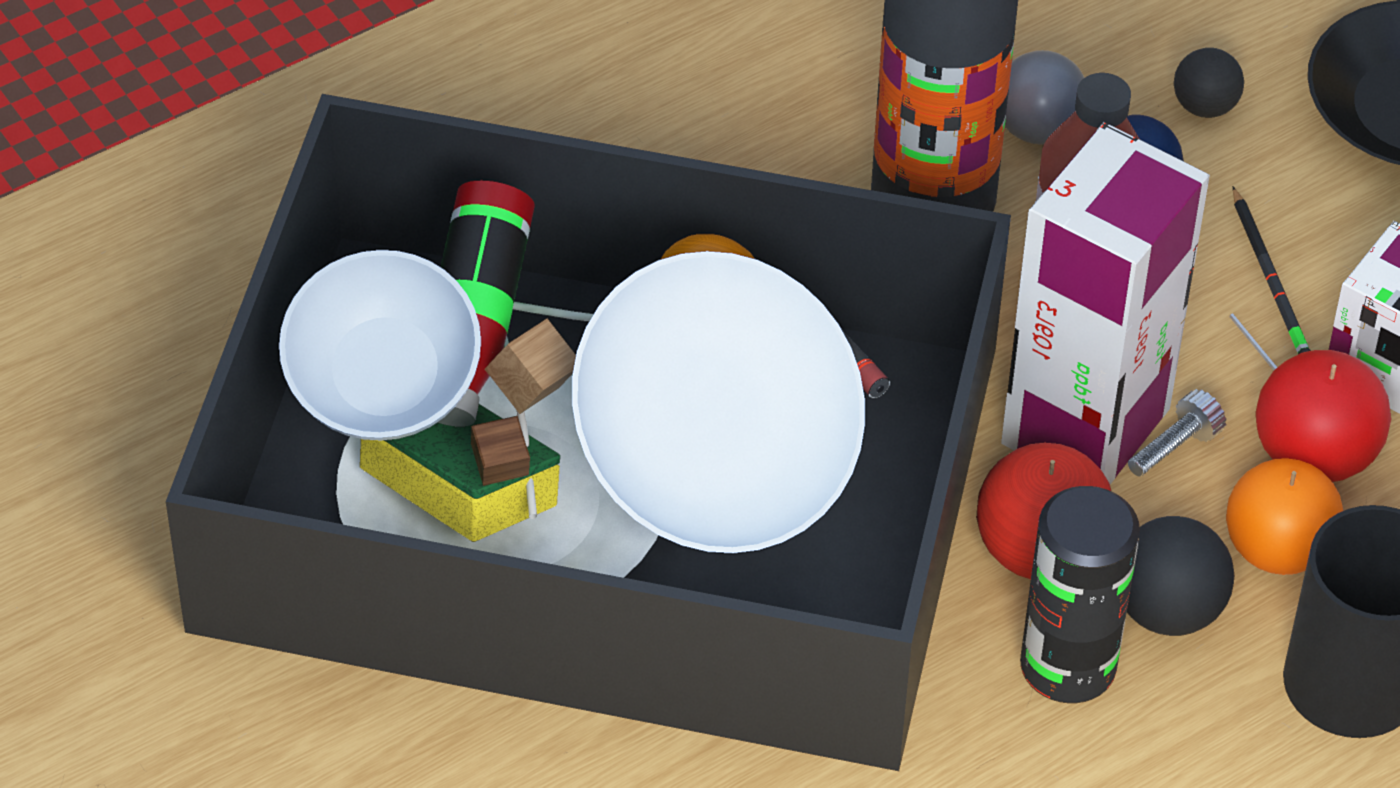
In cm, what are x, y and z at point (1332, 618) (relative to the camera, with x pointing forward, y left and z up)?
(212.4, -33.2, -11.8)

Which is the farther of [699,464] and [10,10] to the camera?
[10,10]

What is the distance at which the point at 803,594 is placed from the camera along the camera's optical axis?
2.24m

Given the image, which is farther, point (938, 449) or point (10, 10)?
point (10, 10)

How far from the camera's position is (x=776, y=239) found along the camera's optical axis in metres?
2.31

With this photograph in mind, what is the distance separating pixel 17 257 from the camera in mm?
2391

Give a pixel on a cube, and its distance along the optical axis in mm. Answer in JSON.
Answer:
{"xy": [532, 366], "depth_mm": 2210}

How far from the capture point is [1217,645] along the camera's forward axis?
222.9 centimetres

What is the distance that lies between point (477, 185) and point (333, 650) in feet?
0.90

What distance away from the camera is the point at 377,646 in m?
2.19

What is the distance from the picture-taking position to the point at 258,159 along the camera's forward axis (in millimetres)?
2442

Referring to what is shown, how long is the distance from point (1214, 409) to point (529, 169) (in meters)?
0.41

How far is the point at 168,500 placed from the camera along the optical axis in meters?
2.13

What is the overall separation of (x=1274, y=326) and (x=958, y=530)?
0.24 metres

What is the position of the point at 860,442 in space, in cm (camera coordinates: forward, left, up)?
(221.5, -8.8, -2.7)

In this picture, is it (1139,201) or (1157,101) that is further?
(1157,101)

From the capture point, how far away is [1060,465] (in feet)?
7.27

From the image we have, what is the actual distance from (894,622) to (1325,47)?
505 millimetres
